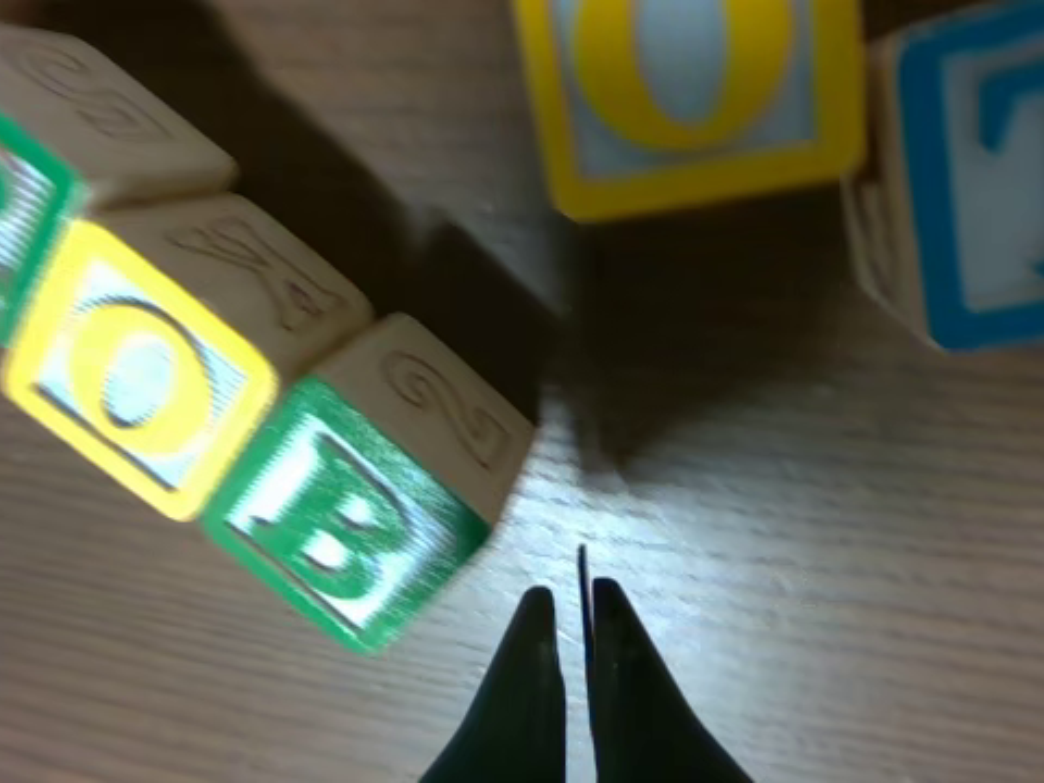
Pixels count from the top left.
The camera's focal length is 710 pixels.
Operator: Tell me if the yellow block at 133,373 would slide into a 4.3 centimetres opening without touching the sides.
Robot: Yes.
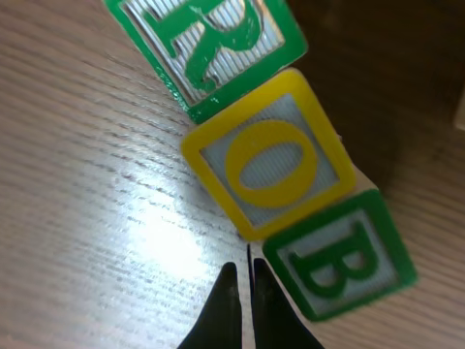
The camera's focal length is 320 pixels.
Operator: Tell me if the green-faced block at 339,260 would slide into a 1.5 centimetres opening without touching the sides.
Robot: No.
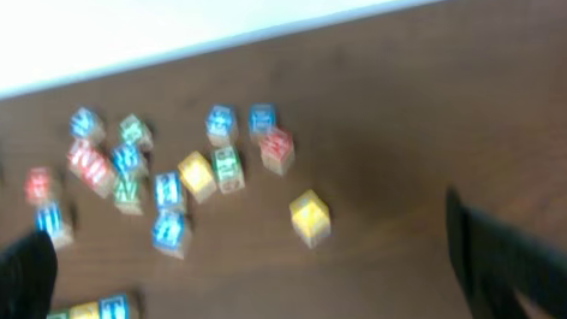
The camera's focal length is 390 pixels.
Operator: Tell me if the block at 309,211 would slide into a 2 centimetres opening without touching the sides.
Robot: No.
